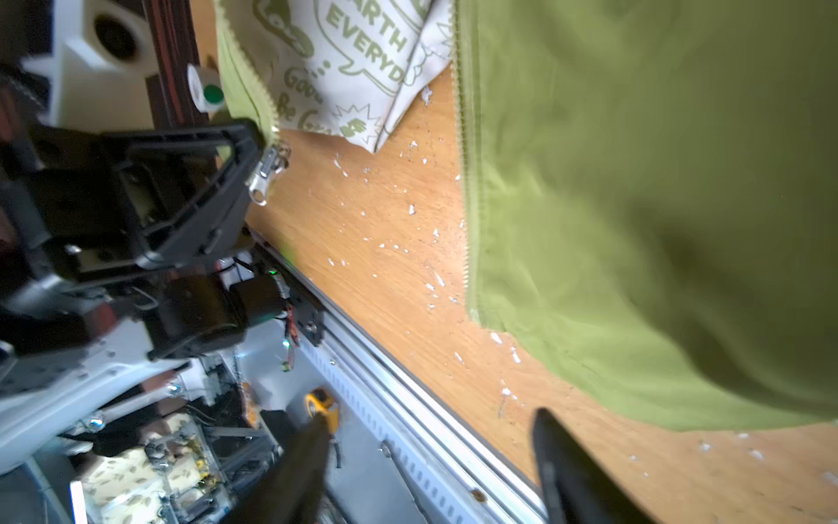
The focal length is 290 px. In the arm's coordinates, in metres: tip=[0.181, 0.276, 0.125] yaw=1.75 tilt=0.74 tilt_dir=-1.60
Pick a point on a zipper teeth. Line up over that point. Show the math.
Zipper teeth: pixel (257, 84)
Spot straight below the gripper: (554, 295)
Offset right in the picture ≈ -0.105 m
Offset up in the picture ≈ 0.105 m
Picture right, in the arm's axes = (cos(yaw), sin(yaw)) = (cos(1.75), sin(1.75)) = (-0.178, 0.984)
Picture up, in the arm's axes = (-sin(yaw), cos(yaw)) = (-0.984, -0.178)
Move = offset right × picture right + offset up × picture up = -0.105 × (-0.178, 0.984) + 0.105 × (-0.984, -0.178) = (-0.085, -0.122) m
New position = tip + move = (0.181, 0.276) + (-0.085, -0.122) = (0.096, 0.154) m
Length of the move = √((-0.085)² + (-0.122)²) = 0.149 m
Lined up before the move (within 0.02 m)? 0.149 ≥ 0.02, so no
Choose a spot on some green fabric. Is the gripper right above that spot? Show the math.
Green fabric: pixel (650, 117)
Spot straight below the gripper: (554, 295)
Offset right in the picture ≈ 0.032 m
Offset up in the picture ≈ 0.091 m
Picture right, in the arm's axes = (cos(yaw), sin(yaw)) = (cos(1.75), sin(1.75)) = (-0.178, 0.984)
Picture up, in the arm's axes = (-sin(yaw), cos(yaw)) = (-0.984, -0.178)
Move = offset right × picture right + offset up × picture up = 0.032 × (-0.178, 0.984) + 0.091 × (-0.984, -0.178) = (-0.095, 0.015) m
New position = tip + move = (0.181, 0.276) + (-0.095, 0.015) = (0.086, 0.291) m
Length of the move = √((-0.095)² + 0.015²) = 0.096 m
Lined up (within 0.02 m)? 0.096 ≥ 0.02, so no
